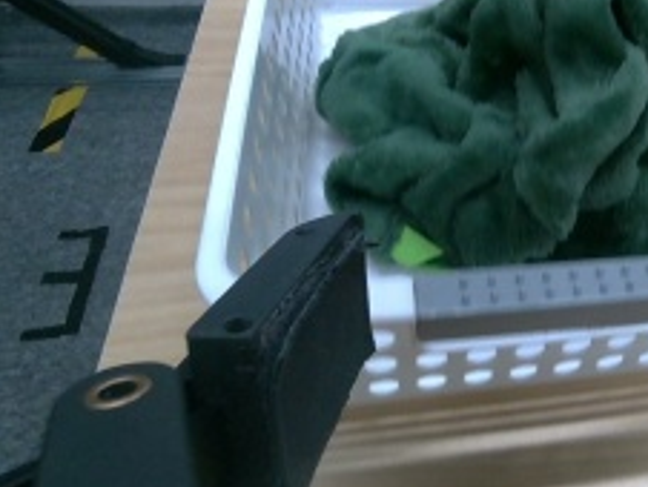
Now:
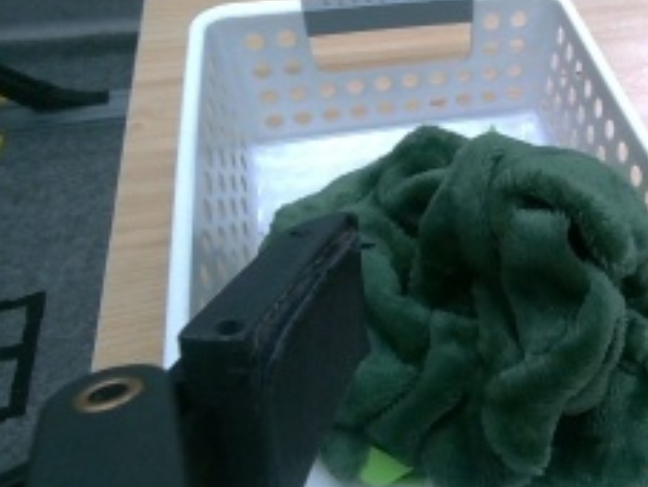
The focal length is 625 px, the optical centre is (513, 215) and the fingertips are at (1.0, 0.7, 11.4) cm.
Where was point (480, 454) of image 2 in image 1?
[509, 219]
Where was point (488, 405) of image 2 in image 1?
[521, 159]
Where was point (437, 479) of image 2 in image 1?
[465, 245]
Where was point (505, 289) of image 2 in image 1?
[547, 59]
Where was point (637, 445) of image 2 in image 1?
out of view
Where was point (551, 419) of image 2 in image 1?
[582, 170]
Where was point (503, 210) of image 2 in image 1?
out of view
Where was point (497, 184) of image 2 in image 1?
out of view
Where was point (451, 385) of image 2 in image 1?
[488, 156]
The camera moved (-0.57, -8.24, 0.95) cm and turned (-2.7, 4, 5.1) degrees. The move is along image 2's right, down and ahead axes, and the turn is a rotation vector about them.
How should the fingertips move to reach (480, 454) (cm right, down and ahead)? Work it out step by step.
Match in image 1: (509, 219)
Lens distortion: small
Without the rotation = (509, 219) rotated by (2.7, -4, -5.1) degrees = (464, 192)
Parallax in y = 192 − 454 = -262 px
Pixels from centre = 192 − 215 = -23 px
Depth = (focal length × move down − pixels from centre × move ahead) / parallax = (625 × (-8.24) − (-23) × 0.95) / (-262) = (-5150 − (-21.85)) / (-262) = -5128.15 / (-262) = 19.6 cm
Right of the camera = (x − centre x) × depth / focal length = (480 − 513) × 19.6 / 625 = -1.0 cm
Down from the camera = (y − centre y) × depth / focal length = (454 − 215) × 19.6 / 625 = 7.5 cm
Offset = (right, down, depth) − fingertips = (-1.0, 7.5, 19.6) − (1.0, 0.7, 11.4) = (-2.0, 6.8, 8.2) cm
Would the fingertips close on that exact spot? no
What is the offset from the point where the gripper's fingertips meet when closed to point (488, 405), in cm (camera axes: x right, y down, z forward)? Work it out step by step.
Match in image 1: (521, 159)
Lens distortion: small
Without the rotation = (521, 159) rotated by (2.7, -4, -5.1) degrees = (471, 131)
Parallax in y = 131 − 405 = -274 px
Pixels from centre = 131 − 215 = -84 px
Depth = (focal length × move down − pixels from centre × move ahead) / parallax = (625 × (-8.24) − (-84) × 0.95) / (-274) = (-5150 − (-79.8)) / (-274) = -5070.2 / (-274) = 18.5 cm
Right of the camera = (x − centre x) × depth / focal length = (488 − 513) × 18.5 / 625 = -0.7 cm
Down from the camera = (y − centre y) × depth / focal length = (405 − 215) × 18.5 / 625 = 5.6 cm
Offset = (right, down, depth) − fingertips = (-0.7, 5.6, 18.5) − (1.0, 0.7, 11.4) = (-1.7, 4.9, 7.1) cm
Would the fingertips close on that exact spot? no
